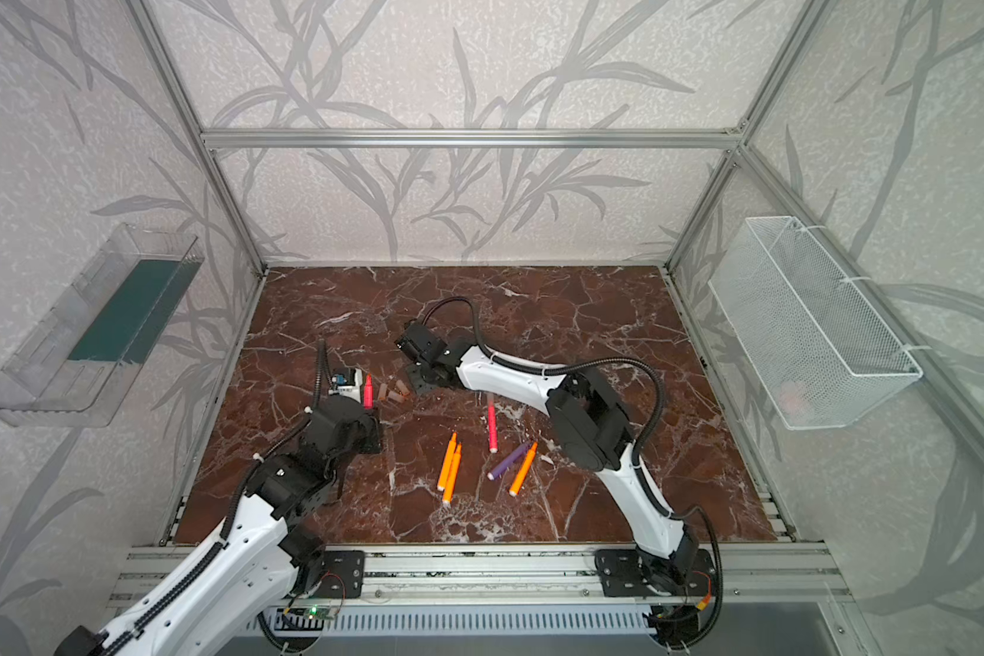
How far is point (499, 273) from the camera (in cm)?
122.9
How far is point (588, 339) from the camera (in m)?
1.077
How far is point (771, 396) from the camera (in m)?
0.758
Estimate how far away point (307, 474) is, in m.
0.566
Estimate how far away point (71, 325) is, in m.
0.659
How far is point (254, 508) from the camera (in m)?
0.521
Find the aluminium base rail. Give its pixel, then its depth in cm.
(335, 575), 74.6 cm
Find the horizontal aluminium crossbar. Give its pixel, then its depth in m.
(211, 139), 0.955 m
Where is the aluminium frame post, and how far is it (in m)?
(193, 121), 0.915 m
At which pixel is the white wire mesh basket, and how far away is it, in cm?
(814, 365), 78.4 cm
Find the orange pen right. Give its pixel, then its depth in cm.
(519, 480), 85.1 cm
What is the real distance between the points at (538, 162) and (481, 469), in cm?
70.8
